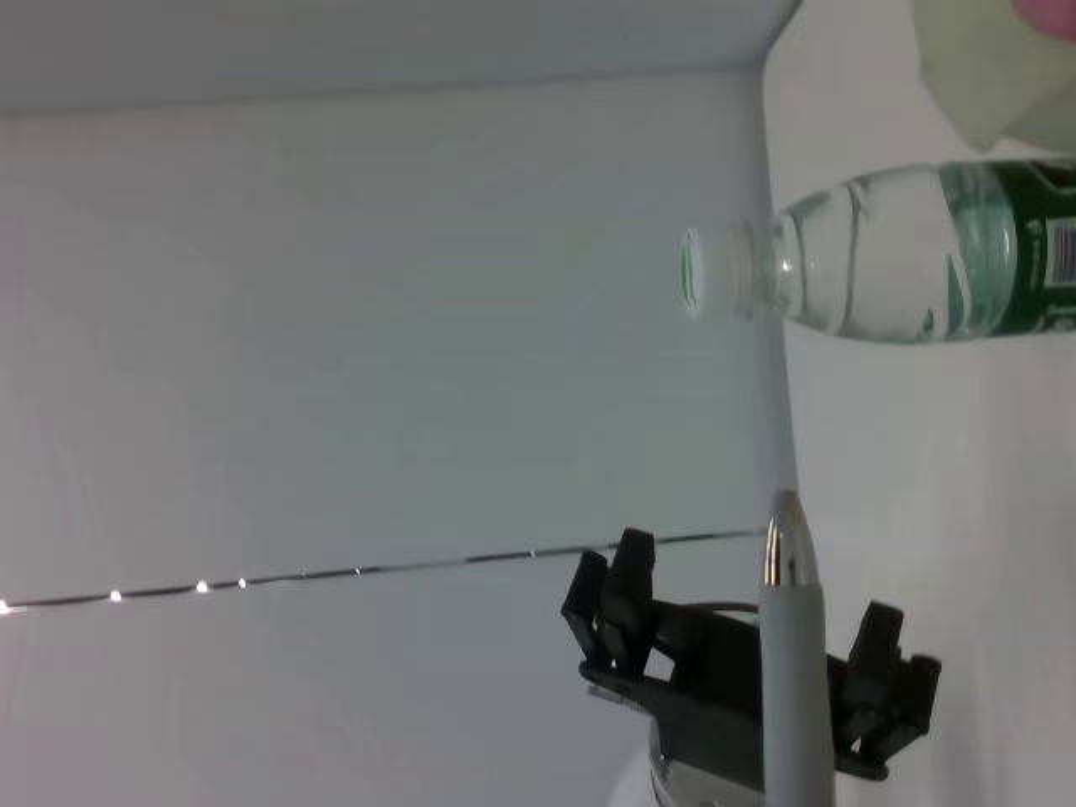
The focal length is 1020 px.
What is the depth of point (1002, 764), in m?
0.51
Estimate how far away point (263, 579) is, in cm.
78.8
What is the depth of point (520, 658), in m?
0.80
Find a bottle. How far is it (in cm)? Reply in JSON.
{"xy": [954, 251], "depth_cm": 31.8}
